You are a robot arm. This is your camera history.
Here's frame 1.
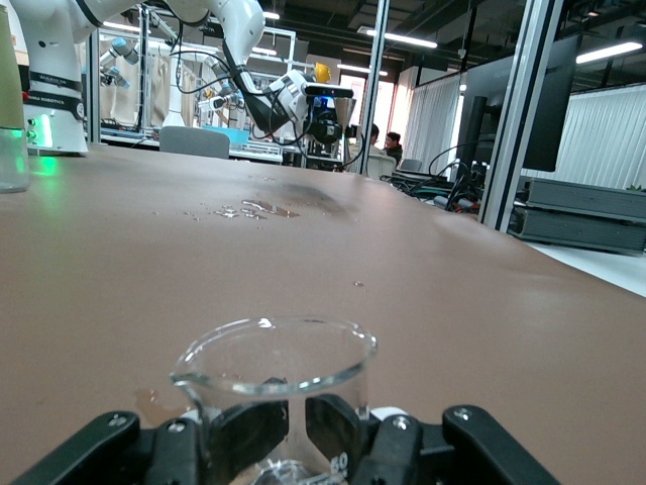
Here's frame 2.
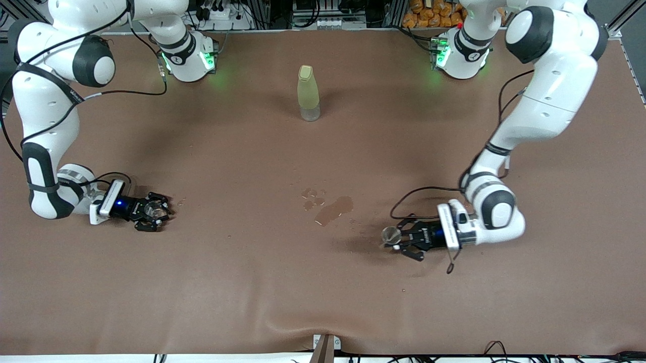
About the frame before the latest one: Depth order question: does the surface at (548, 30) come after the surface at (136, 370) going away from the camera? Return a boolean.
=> True
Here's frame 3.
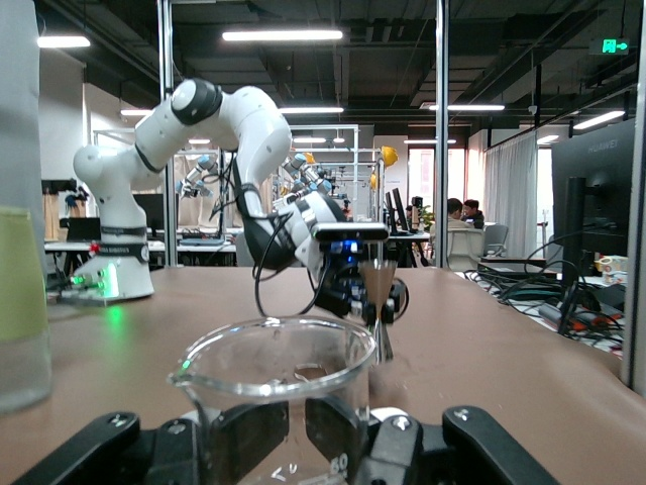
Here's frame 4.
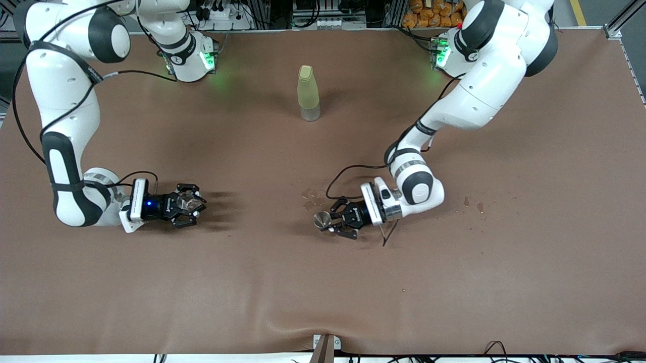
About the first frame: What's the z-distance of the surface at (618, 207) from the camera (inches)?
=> It's about 28.9 inches away.
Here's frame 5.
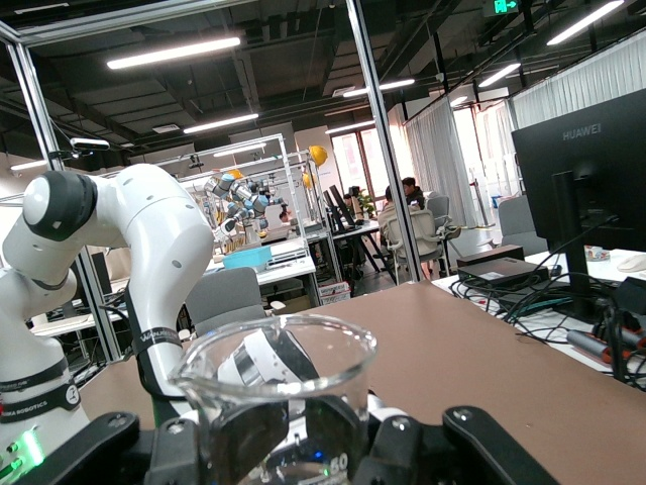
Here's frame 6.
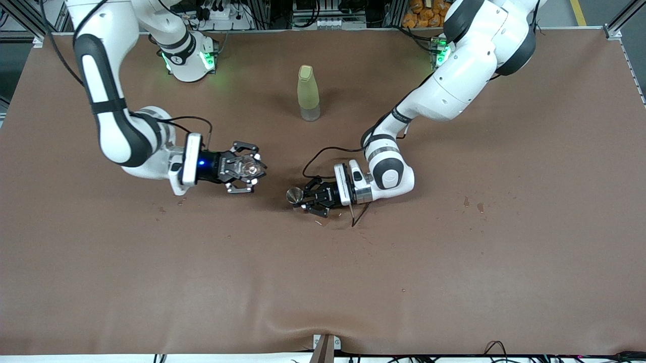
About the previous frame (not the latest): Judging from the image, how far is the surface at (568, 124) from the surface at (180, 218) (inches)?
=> 34.0 inches
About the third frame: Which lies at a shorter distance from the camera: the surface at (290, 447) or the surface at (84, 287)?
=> the surface at (290, 447)
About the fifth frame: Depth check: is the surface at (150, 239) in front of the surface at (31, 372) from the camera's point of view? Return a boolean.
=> True
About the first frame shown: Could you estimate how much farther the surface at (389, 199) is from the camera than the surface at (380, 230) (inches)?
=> Around 16.3 inches, I think.
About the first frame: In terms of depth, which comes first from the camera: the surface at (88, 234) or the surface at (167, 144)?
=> the surface at (88, 234)
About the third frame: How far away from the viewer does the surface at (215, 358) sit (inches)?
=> The depth is 4.9 inches.
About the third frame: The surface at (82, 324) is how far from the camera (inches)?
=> The surface at (82, 324) sits about 31.9 inches away.
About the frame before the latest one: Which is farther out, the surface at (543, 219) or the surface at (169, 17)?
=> The surface at (169, 17) is farther.
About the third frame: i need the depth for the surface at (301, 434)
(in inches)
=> Its depth is about 3.8 inches.
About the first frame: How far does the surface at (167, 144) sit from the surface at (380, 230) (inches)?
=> ~90.6 inches
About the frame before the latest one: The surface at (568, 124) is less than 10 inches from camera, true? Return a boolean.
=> False
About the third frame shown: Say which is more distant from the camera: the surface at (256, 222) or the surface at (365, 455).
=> The surface at (256, 222) lies farther out.
